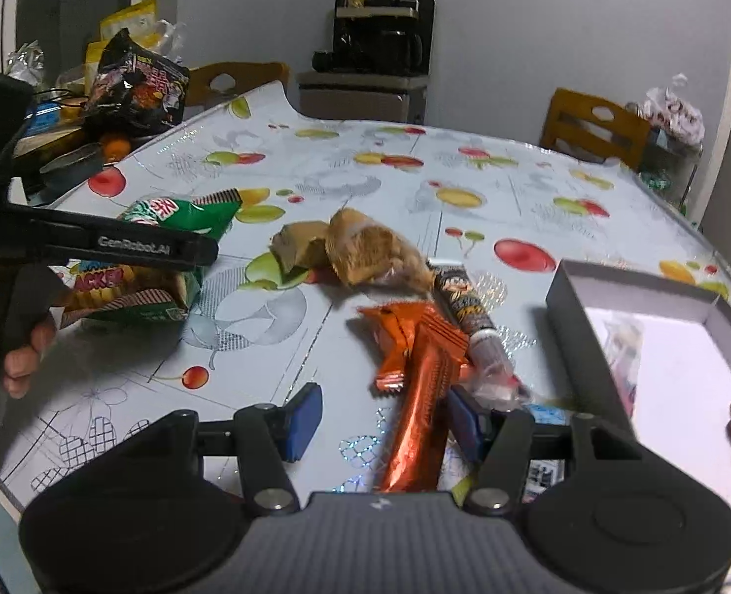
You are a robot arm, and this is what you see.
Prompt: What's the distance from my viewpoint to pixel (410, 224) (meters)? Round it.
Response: 0.35 metres from the camera.

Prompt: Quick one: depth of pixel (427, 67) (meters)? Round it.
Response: It's roughly 1.21 metres from the lens.

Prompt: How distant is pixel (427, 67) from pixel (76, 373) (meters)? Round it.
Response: Around 1.46 metres.

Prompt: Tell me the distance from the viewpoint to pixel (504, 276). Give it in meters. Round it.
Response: I'd say 0.29 metres.

